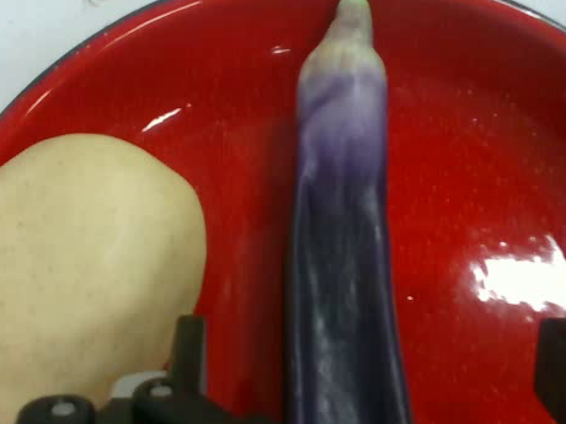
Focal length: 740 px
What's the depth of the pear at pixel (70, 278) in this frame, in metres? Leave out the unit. 0.194
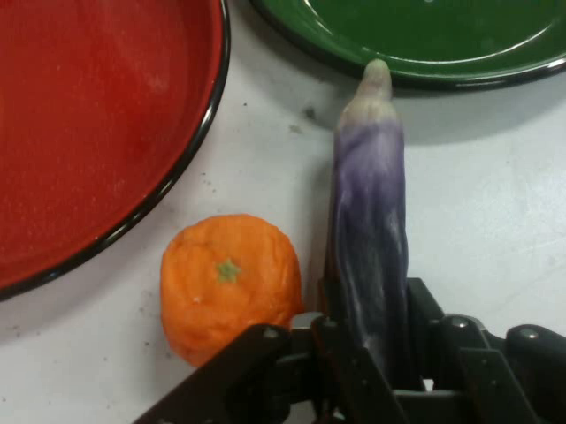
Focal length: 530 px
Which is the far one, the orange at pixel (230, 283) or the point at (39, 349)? point at (39, 349)
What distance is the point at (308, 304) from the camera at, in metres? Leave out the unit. 0.230
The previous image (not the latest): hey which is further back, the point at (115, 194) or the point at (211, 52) point at (211, 52)
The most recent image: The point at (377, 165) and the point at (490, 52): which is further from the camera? point at (490, 52)
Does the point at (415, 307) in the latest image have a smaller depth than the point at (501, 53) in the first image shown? Yes.
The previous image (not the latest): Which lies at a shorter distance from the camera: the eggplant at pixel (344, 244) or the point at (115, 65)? eggplant at pixel (344, 244)
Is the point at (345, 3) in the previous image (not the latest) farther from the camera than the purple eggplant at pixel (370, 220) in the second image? Yes.
